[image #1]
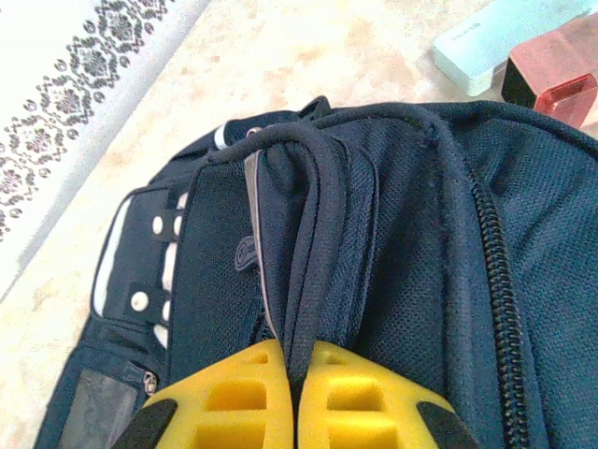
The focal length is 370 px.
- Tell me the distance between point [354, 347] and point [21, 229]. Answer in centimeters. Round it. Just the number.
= 51
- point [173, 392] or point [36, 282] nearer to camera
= point [173, 392]
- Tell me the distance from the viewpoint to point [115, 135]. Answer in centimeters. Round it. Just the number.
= 51
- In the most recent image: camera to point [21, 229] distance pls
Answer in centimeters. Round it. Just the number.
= 46
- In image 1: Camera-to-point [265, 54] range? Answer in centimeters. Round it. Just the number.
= 46
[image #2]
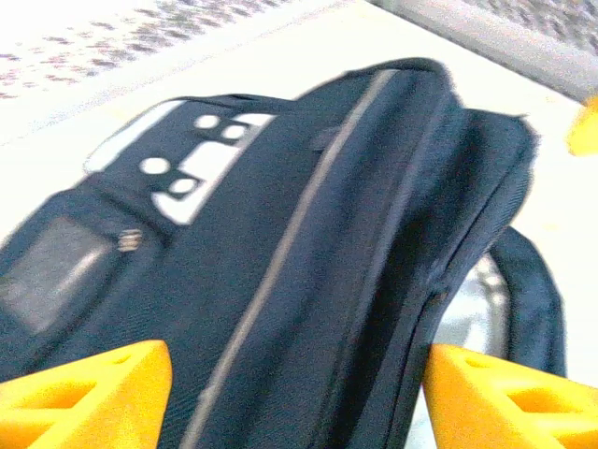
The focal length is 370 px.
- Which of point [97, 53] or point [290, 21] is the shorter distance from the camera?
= point [97, 53]
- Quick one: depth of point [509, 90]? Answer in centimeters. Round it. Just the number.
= 57
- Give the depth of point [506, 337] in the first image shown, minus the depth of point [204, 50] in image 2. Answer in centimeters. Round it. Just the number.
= -50
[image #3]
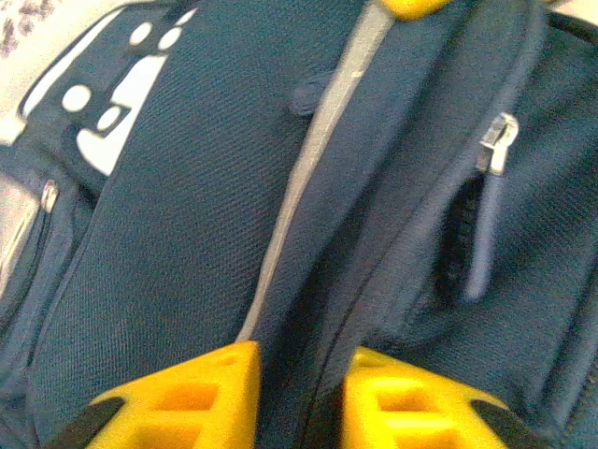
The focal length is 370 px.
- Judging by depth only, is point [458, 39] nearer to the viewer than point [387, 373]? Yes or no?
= no
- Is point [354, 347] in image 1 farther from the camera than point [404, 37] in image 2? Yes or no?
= no
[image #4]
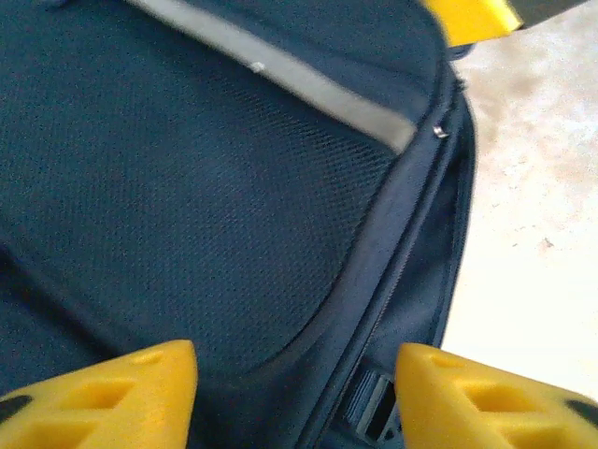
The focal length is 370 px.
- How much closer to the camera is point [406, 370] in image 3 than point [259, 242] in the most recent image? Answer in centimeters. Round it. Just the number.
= 5
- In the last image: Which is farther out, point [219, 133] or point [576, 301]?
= point [576, 301]
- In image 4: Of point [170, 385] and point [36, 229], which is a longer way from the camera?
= point [36, 229]
